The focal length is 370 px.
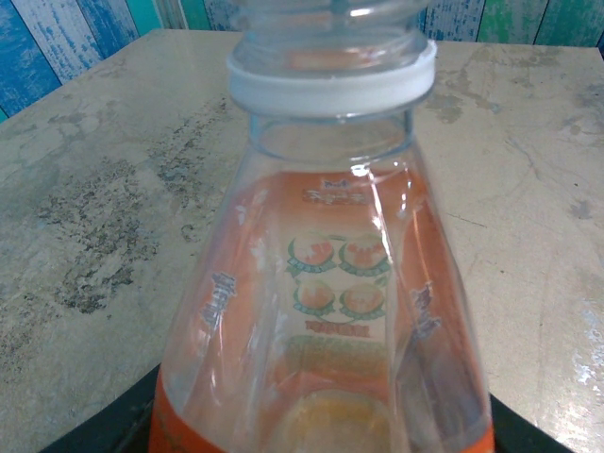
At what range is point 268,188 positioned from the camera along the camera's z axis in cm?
33.0

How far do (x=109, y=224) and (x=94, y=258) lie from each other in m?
0.038

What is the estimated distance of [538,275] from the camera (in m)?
0.247

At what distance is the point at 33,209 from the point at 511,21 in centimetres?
65.9

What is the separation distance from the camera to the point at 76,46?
562 millimetres

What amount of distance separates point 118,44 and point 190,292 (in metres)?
0.571

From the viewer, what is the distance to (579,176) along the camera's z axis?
1.021 feet

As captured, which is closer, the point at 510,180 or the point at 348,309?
the point at 348,309

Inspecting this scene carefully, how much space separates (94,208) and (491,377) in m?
0.339

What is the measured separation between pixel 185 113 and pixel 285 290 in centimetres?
29.2

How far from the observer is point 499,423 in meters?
0.062

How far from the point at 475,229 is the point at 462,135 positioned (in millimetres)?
129

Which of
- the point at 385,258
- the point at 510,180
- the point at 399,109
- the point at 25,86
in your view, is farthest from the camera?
the point at 25,86

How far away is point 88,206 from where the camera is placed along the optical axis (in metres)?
0.338

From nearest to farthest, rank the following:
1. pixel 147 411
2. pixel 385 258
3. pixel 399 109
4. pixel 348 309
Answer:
1. pixel 147 411
2. pixel 348 309
3. pixel 385 258
4. pixel 399 109

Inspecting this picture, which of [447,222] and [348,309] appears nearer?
[348,309]

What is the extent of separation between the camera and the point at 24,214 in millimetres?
337

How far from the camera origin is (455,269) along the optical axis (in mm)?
255

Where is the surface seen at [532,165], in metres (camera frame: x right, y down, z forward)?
(0.204, -0.055, 0.325)

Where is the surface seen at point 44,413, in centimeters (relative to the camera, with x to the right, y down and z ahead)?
(-14.9, 10.8, 21.0)

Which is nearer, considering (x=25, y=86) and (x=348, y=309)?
(x=348, y=309)

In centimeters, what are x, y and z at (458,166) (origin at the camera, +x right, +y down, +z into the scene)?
(14.0, -5.5, 33.2)

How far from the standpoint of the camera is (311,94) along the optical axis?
38.9 cm
